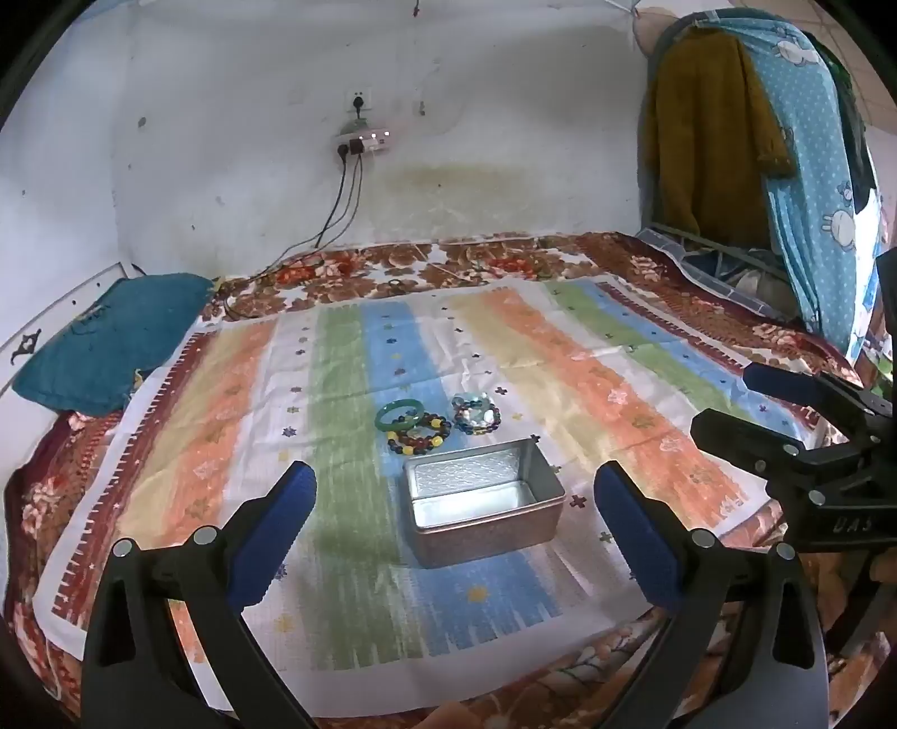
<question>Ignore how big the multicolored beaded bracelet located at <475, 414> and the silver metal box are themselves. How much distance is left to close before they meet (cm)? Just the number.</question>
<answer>9.3</answer>
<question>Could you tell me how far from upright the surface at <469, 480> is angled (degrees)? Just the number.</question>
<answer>6</answer>
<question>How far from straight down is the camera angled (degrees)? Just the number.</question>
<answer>59</answer>
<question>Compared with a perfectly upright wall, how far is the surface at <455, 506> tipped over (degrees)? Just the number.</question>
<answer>89</answer>
